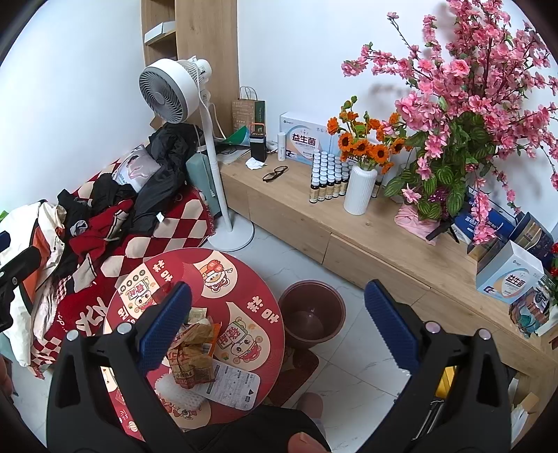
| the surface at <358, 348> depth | 0.84 meters |
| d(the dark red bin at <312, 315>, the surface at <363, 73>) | 1.10 meters |
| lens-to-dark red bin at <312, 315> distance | 0.92 meters |
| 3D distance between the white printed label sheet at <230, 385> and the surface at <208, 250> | 0.44 meters |
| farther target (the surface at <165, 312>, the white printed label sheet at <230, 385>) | the white printed label sheet at <230, 385> |
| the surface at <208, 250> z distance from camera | 0.70 meters |
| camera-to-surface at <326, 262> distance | 0.91 meters |
